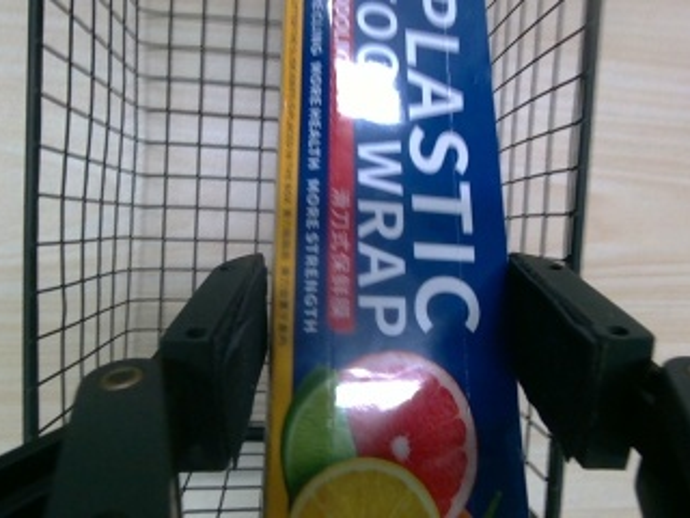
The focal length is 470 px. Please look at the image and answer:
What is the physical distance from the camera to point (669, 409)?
0.200 ft

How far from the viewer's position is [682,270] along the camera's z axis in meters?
0.224

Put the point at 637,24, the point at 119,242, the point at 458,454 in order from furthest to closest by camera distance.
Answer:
1. the point at 637,24
2. the point at 119,242
3. the point at 458,454

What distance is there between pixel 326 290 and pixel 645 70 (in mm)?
214

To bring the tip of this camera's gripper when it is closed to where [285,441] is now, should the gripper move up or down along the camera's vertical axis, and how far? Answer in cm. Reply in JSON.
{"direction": "down", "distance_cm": 2.3}

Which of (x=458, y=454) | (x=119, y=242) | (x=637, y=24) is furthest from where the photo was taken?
(x=637, y=24)

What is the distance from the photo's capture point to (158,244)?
0.630ft

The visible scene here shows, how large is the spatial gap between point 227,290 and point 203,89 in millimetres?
134

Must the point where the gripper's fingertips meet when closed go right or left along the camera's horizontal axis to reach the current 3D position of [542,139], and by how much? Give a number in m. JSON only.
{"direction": "right", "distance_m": 0.080}

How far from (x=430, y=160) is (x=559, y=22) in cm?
16.0

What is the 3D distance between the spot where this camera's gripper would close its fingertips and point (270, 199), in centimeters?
9.9

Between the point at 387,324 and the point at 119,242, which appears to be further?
the point at 119,242

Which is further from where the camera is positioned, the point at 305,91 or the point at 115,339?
the point at 115,339

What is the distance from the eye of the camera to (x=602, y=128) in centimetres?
21.4

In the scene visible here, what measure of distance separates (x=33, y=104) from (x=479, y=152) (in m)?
0.109

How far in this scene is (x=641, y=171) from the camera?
0.714ft

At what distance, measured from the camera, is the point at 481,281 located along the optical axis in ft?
0.283

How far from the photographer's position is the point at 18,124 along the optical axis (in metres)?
0.183

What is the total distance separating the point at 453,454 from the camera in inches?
3.02

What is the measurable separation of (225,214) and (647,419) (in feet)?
0.540

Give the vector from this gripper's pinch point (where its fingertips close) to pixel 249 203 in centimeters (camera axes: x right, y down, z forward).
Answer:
(-4.9, -3.1, 8.3)

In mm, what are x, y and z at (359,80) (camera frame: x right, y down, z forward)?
(3, -35, 92)

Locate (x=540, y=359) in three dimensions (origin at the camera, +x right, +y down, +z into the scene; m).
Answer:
(0.034, 0.017, 0.081)

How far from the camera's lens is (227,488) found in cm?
20.8

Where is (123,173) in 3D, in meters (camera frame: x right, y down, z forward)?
(-0.089, -0.034, 0.187)

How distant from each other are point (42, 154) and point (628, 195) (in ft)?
0.836
